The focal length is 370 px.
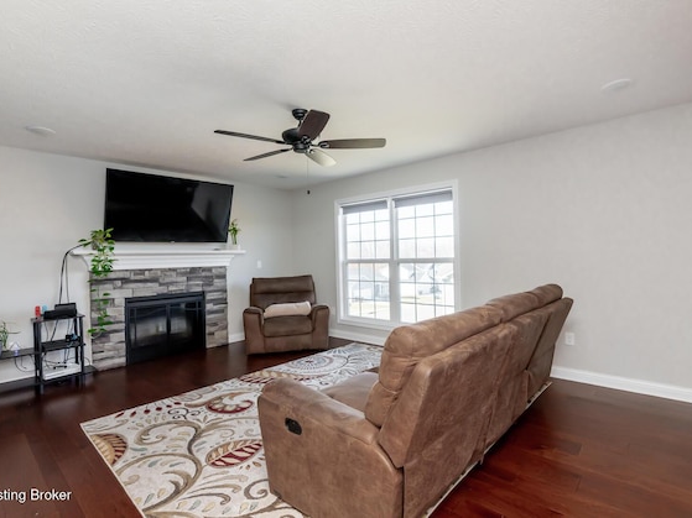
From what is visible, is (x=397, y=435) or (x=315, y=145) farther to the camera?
(x=315, y=145)

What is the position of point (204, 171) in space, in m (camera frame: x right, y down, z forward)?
(-1.94, -1.20, 5.05)

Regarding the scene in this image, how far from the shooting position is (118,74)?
2.37 meters

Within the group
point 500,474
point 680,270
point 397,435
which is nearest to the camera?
point 397,435

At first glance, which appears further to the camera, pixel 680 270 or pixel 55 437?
pixel 680 270

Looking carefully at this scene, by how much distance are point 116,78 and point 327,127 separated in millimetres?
1708

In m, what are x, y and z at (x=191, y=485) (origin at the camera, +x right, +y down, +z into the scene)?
(-0.88, 1.28, 2.08)

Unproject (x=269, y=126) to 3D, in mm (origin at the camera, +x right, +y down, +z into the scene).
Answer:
(-703, -1207, 3379)

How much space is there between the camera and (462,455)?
1.95 meters

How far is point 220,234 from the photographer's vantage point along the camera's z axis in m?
5.39

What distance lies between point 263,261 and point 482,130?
3852 millimetres

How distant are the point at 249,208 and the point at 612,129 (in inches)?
184

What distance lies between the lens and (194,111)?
9.89 ft

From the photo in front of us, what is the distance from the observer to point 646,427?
2.78 m

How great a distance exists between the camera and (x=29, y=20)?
1.81 m

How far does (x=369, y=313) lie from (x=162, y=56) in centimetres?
422

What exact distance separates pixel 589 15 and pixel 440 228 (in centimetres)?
298

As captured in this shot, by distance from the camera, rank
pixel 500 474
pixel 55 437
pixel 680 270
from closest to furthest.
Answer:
pixel 500 474, pixel 55 437, pixel 680 270

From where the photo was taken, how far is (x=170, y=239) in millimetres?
4856

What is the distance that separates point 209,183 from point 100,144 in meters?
1.49

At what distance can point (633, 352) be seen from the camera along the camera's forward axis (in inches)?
137

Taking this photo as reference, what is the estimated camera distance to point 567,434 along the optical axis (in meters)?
2.66

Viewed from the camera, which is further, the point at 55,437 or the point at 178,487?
the point at 55,437
